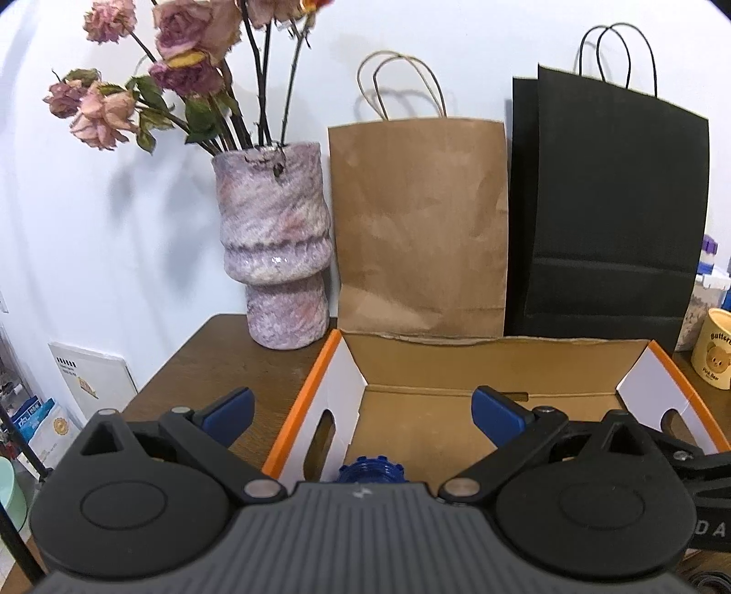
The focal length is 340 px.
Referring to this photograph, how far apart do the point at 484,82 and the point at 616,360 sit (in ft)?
1.174

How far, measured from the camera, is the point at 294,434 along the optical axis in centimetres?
20.6

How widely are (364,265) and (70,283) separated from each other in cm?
73.8

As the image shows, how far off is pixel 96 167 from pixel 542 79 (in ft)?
2.374

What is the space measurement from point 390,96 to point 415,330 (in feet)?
0.968

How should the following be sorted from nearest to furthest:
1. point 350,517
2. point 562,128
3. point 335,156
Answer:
point 350,517
point 562,128
point 335,156

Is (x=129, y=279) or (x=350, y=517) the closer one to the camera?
(x=350, y=517)

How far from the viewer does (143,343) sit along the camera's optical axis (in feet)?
2.062

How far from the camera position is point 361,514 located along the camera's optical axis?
0.052 m

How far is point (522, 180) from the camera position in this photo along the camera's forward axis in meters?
0.328

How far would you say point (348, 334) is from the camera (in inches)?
12.48

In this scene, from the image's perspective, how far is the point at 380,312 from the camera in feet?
1.376

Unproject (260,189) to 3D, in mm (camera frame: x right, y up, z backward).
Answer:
(-104, 116, -318)

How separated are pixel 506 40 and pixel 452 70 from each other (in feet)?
0.290

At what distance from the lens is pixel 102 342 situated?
0.660 metres

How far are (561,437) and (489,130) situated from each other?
1.137ft

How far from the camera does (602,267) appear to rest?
1.003ft

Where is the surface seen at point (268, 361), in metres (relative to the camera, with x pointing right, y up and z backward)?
(-0.115, -0.068, -0.397)

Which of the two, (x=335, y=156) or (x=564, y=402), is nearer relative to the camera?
(x=564, y=402)

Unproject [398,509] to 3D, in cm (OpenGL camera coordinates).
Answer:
(0.6, -3.7, -5.3)

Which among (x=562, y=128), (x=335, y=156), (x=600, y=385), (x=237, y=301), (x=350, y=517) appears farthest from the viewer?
(x=237, y=301)

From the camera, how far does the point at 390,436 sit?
0.284 metres

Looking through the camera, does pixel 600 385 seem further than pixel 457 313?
No
